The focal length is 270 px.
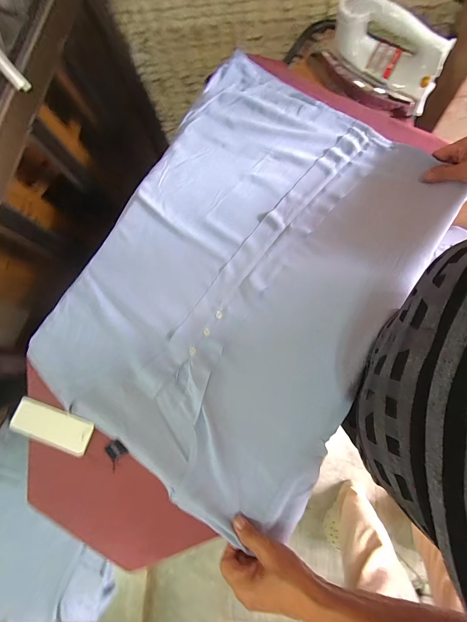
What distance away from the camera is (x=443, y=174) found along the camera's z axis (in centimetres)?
40.7

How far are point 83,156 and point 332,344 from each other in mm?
668

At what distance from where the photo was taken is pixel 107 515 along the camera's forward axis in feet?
1.288

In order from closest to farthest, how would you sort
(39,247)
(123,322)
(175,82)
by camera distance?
(123,322), (39,247), (175,82)

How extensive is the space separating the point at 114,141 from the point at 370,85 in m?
0.587

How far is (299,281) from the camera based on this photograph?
1.425 ft

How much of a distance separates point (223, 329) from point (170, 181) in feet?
0.926

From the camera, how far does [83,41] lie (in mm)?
544

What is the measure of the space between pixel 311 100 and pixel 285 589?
0.728 metres

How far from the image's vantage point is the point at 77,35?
20.66 inches

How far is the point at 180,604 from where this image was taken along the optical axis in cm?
105.6

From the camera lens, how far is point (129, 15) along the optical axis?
0.592 m

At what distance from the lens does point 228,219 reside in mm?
474

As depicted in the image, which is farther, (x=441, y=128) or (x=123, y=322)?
(x=441, y=128)

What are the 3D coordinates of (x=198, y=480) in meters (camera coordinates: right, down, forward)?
(-0.046, 0.233, 0.378)

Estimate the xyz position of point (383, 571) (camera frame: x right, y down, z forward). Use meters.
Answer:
(0.348, 0.601, 0.594)

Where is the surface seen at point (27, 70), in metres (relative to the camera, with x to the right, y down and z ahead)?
(-0.295, -0.349, 0.422)

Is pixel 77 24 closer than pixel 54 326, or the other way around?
pixel 54 326

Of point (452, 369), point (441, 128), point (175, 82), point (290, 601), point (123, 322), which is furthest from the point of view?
point (175, 82)

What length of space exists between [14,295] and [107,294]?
0.691ft

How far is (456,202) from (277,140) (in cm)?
31.6

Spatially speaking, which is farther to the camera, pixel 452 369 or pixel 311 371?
pixel 311 371

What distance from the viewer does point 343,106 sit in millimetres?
508
